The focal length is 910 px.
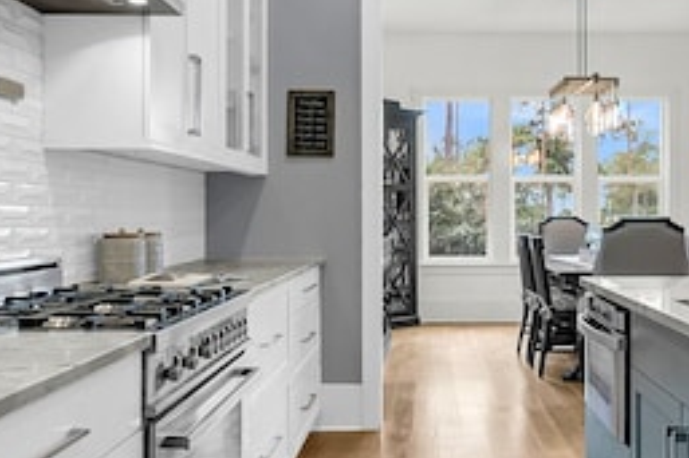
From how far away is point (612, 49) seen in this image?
8.89 m

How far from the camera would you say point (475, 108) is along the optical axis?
9018 mm

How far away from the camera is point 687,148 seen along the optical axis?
8772mm

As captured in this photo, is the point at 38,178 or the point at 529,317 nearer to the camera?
the point at 38,178

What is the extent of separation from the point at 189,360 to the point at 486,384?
13.2 feet

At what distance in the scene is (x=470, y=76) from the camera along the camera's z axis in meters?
8.96

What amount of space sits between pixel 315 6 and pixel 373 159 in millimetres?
801

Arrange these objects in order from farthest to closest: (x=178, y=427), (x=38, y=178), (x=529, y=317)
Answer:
(x=529, y=317), (x=38, y=178), (x=178, y=427)

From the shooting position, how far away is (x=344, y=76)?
4.59 m

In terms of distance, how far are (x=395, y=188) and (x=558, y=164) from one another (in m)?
1.72

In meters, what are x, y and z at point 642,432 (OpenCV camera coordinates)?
(0.75, 0.51, 2.21)

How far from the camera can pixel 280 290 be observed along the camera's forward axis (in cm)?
337

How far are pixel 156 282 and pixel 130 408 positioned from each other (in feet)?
4.14

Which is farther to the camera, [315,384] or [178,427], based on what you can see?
[315,384]

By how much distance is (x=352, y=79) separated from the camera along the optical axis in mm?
4582

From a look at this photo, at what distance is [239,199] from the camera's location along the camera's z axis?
15.2 feet

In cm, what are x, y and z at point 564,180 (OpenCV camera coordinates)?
(219, -48, 892)

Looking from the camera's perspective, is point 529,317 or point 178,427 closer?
point 178,427

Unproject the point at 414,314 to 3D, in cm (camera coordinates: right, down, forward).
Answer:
(69, 84, 879)

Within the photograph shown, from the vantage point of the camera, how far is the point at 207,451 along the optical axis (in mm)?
2108

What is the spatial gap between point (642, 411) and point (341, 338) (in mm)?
2483

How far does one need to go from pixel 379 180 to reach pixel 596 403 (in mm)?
2130

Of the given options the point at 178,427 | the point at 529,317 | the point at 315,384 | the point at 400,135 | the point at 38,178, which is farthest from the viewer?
the point at 400,135
